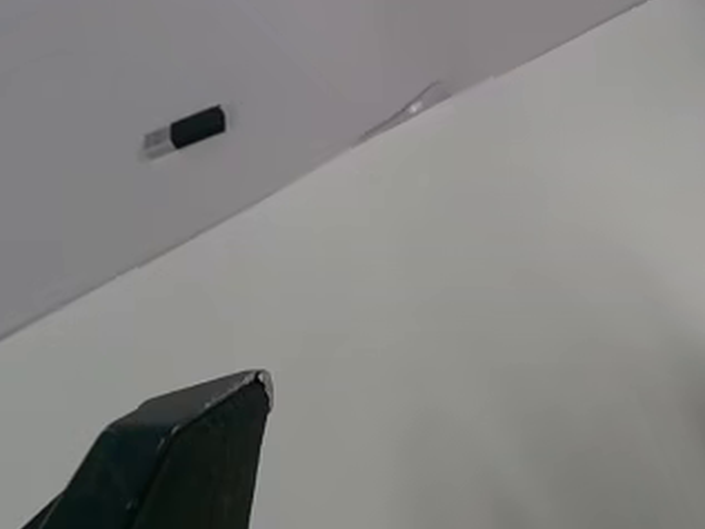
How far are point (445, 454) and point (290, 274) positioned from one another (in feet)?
0.329

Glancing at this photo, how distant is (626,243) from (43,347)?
212 millimetres

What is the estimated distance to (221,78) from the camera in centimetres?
41.5

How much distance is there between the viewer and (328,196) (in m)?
0.333

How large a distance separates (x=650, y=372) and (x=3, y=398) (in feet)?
0.741

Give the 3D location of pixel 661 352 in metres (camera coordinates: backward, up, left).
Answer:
(-0.231, -0.024, -0.084)

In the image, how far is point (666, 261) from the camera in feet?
0.820

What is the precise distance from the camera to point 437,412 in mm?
247

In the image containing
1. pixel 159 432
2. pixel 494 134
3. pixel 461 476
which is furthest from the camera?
pixel 494 134

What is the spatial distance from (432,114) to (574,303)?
0.381 feet

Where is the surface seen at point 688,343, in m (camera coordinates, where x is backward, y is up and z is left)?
(-0.229, -0.021, -0.091)

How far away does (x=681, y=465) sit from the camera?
0.678ft

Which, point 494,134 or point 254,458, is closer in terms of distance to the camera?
point 254,458

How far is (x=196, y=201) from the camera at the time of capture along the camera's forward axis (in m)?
0.362

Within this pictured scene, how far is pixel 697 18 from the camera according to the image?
31.8 cm

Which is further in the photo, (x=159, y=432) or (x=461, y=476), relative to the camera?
(x=461, y=476)

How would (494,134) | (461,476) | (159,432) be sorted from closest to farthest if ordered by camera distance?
(159,432) → (461,476) → (494,134)

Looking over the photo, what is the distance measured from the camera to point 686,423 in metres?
0.213

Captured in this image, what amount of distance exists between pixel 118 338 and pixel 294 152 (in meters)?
0.098

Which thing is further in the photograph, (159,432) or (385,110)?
(385,110)

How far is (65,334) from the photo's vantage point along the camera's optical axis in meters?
0.339

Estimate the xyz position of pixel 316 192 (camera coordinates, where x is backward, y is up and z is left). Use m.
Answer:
(-0.337, 0.026, 0.012)
